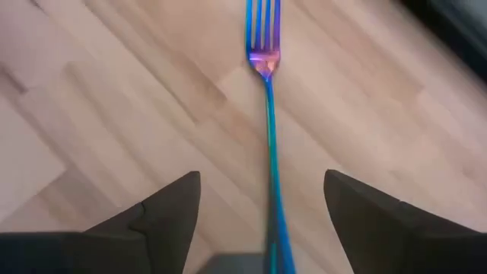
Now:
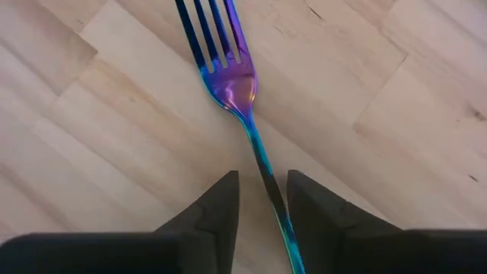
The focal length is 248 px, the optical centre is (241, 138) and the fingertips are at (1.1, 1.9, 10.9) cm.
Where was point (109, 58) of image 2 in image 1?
[234, 105]
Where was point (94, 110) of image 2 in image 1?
[221, 139]
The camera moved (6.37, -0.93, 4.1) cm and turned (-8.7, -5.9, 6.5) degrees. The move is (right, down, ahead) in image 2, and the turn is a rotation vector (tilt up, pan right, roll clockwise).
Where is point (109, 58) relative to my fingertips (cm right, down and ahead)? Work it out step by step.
Same point in image 1: (234, 105)
Lens distortion: small
Without the rotation = (234, 105) rotated by (8.7, 5.9, -6.5) degrees = (254, 65)
Parallax in x = 254 - 109 = 145 px
Pixels from centre = 254 - 241 = 13 px
Depth = (focal length · move right - pixels from centre · move ahead) / parallax = (248 · 6.37 - 13 · 4.1) / 145 = (1579.76 - 53.3) / 145 = 1526.46 / 145 = 10.5 cm
Right of the camera = (x - centre x) · depth / focal length = (109 - 241) · 10.5 / 248 = -5.6 cm
Down from the camera = (y - centre y) · depth / focal length = (58 - 138) · 10.5 / 248 = -3.4 cm
From the fingertips = (right, down, depth) - fingertips = (-5.6, -3.4, 10.5) - (1.1, 1.9, 10.9) = (-6.7, -5.3, -0.4) cm
Between the fingers? no
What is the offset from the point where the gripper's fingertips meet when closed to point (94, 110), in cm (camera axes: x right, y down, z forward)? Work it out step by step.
Same point in image 1: (221, 139)
Lens distortion: small
Without the rotation = (221, 139) rotated by (8.7, 5.9, -6.5) degrees = (245, 102)
Parallax in x = 245 - 94 = 151 px
Pixels from centre = 245 - 241 = 4 px
Depth = (focal length · move right - pixels from centre · move ahead) / parallax = (248 · 6.37 - 4 · 4.1) / 151 = (1579.76 - 16.4) / 151 = 1563.36 / 151 = 10.4 cm
Right of the camera = (x - centre x) · depth / focal length = (94 - 241) · 10.4 / 248 = -6.2 cm
Down from the camera = (y - centre y) · depth / focal length = (110 - 138) · 10.4 / 248 = -1.2 cm
From the fingertips = (right, down, depth) - fingertips = (-6.2, -1.2, 10.4) - (1.1, 1.9, 10.9) = (-7.3, -3.1, -0.5) cm
Between the fingers? no
